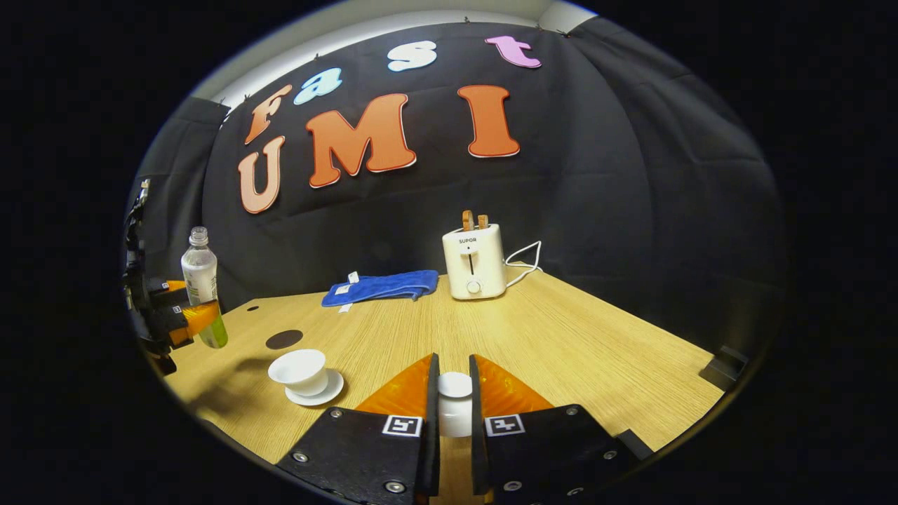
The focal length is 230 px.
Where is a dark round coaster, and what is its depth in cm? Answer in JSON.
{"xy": [284, 339], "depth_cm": 38.9}
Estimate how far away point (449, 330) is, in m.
0.394
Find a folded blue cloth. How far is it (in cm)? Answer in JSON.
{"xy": [382, 286], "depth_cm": 67.8}
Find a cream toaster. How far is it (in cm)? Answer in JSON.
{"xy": [474, 262], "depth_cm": 50.1}
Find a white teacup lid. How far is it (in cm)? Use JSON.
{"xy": [454, 402], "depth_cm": 9.2}
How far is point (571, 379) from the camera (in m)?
0.203
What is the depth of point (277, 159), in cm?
61.6
